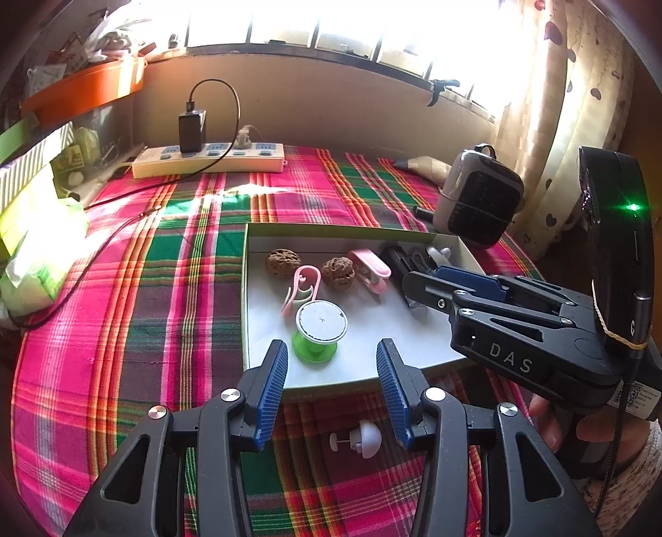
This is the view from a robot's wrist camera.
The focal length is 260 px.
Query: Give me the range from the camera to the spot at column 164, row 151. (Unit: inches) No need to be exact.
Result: 12in.
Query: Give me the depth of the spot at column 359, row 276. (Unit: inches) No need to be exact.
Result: Close to 10in.
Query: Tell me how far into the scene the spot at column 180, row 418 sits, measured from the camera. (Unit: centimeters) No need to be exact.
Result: I'd estimate 7cm.
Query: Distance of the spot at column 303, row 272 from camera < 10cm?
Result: No
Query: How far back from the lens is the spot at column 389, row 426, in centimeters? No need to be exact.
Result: 16cm.
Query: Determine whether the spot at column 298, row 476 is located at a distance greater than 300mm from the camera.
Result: No
